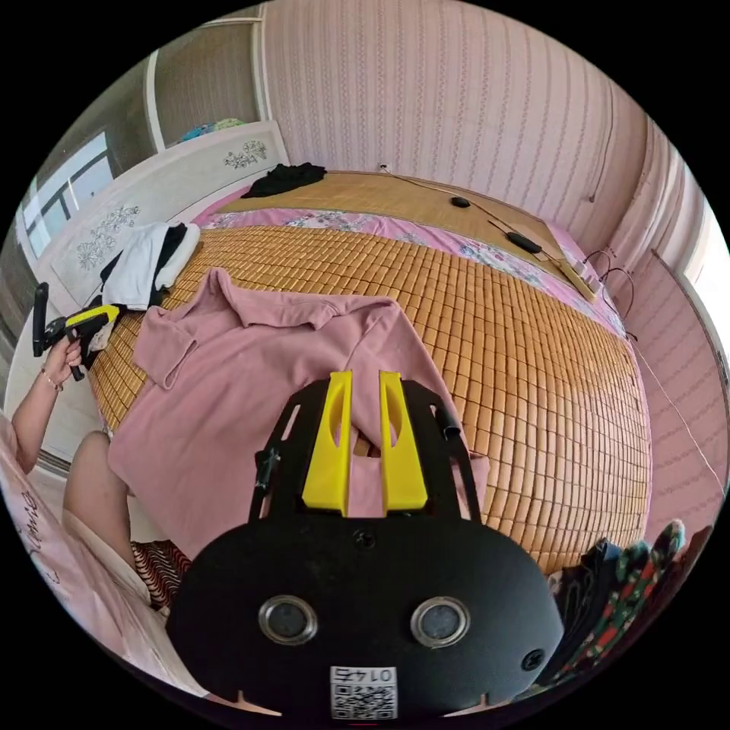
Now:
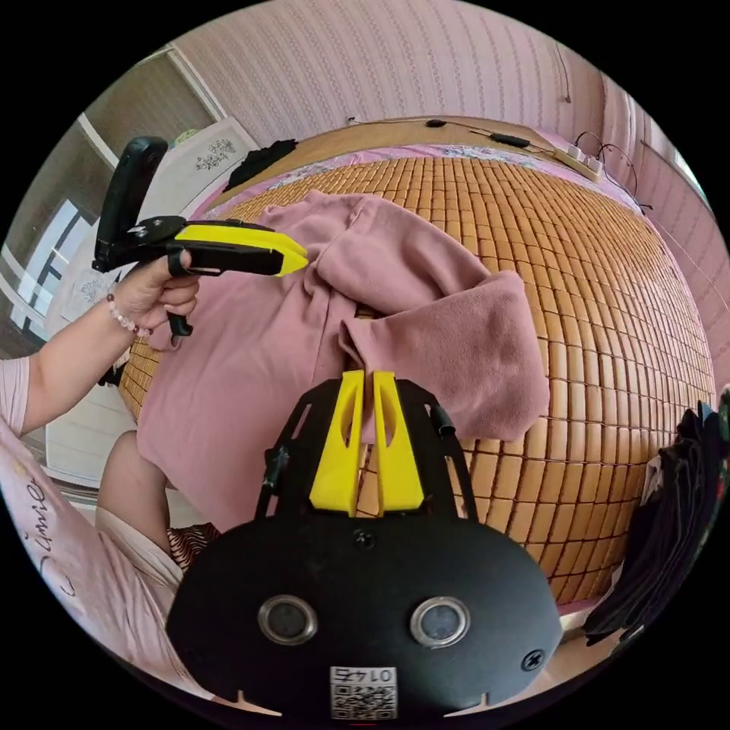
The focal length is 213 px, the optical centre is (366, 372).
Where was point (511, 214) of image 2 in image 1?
[504, 352]
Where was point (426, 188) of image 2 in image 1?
[438, 301]
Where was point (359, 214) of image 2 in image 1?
[376, 323]
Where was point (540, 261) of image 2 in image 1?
[512, 411]
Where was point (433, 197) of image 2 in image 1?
[442, 315]
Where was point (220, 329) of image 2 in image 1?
[216, 393]
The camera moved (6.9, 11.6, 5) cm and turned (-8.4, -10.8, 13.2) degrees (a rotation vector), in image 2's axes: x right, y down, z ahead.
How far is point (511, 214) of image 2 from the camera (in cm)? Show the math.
In image 1: (504, 352)
Lens distortion: too large to triangulate
Depth by eye ≈ 25.9 cm
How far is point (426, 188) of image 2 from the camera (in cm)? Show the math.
In image 1: (438, 301)
Lens distortion: too large to triangulate
Depth by eye ≈ 33.2 cm
